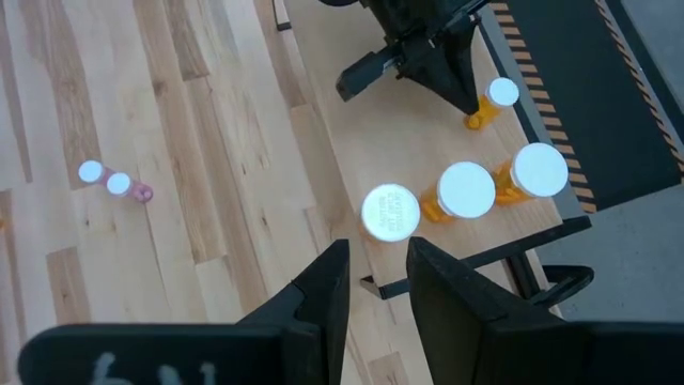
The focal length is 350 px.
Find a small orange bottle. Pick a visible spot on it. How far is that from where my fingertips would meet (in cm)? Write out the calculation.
Where the fingertips would meet: pixel (378, 252), depth ≈ 10.9 cm
Small orange bottle: pixel (502, 94), depth ≈ 29.9 cm
Forward = object depth - fingertip depth = 29.9 - 10.9 = 19.0 cm
Right of the fingertips ≈ 12.6 cm
Down from the fingertips ≈ -10.4 cm
Straight-line distance = √(forward² + right² + down²) = √(19.0² + 12.6² + (-10.4)²) = 25.1 cm
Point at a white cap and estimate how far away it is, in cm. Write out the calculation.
Pixel: (390, 209)
Edge pixels: (361, 213), (419, 213)
Span in the image = 419 - 361 = 58 px
Real span ≈ 4.5 cm
Depth = focal length × real span / span in the image = 350 × 4.5 / 58 = 27.2 cm
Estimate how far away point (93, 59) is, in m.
0.503
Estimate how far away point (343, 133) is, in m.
0.347
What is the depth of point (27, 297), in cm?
43.3
